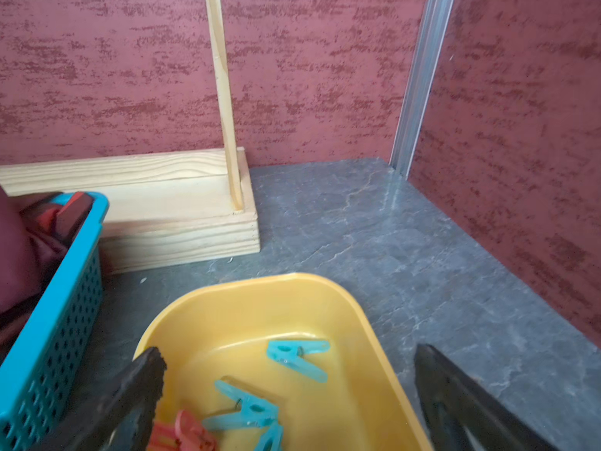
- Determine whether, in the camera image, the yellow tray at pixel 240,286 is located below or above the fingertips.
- above
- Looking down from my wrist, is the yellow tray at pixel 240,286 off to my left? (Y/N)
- Y
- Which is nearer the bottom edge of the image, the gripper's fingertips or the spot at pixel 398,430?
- the spot at pixel 398,430
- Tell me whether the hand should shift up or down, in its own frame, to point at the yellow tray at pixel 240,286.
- down
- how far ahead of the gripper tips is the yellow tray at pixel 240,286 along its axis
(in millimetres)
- approximately 108 millimeters
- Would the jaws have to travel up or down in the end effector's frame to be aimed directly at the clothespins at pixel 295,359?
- down
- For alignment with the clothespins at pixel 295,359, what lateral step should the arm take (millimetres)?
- right by 8 millimeters
